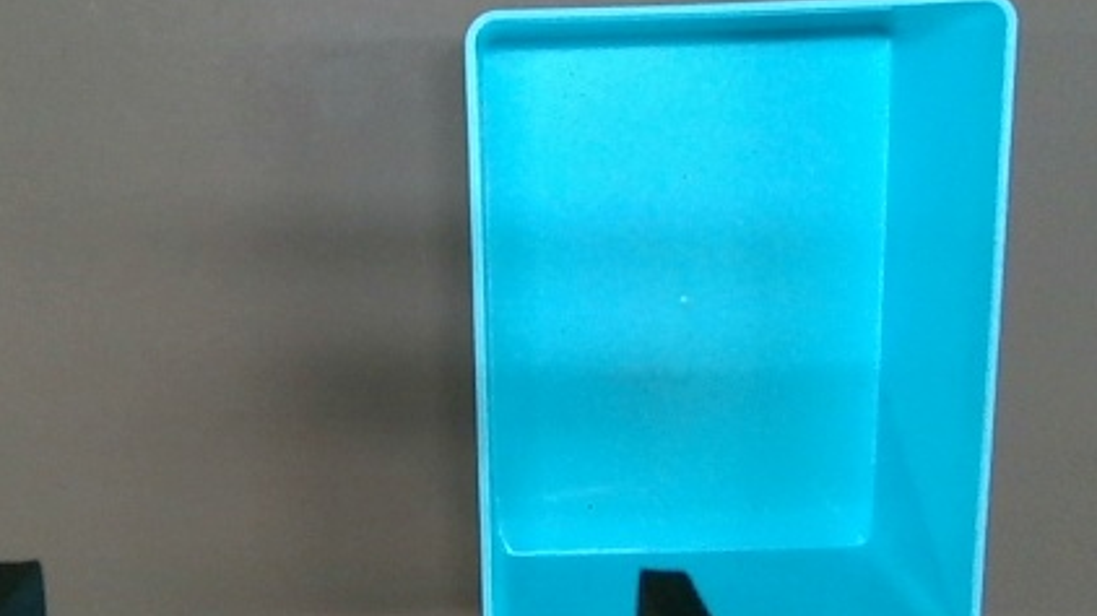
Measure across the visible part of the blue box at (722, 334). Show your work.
Real size ≈ 25.8 cm
Endpoints: (478, 341), (1000, 327)
Size in pixels = √((1000 - 478)² + (341 - 327)²) = 522 px
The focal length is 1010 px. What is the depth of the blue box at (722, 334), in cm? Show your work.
Depth = focal length · real size / size in pixels = 1010 · 25.8 / 522 = 49.9 cm
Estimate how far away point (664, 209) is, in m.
0.554
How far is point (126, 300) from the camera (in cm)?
57.1
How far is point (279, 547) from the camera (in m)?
0.593
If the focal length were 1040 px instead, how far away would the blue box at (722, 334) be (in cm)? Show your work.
Depth = focal length · real size / size in pixels = 1040 · 25.8 / 522 = 51.4 cm
